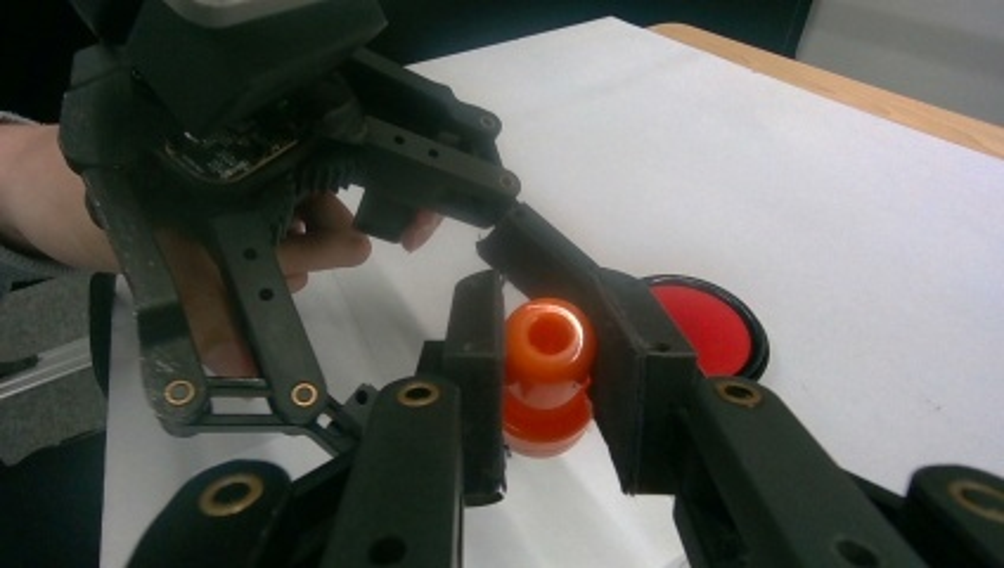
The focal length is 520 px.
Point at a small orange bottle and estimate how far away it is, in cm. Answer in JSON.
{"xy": [548, 330], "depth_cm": 9.5}
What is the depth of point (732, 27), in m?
1.230
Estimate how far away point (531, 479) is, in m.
0.184
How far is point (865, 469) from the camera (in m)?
0.180
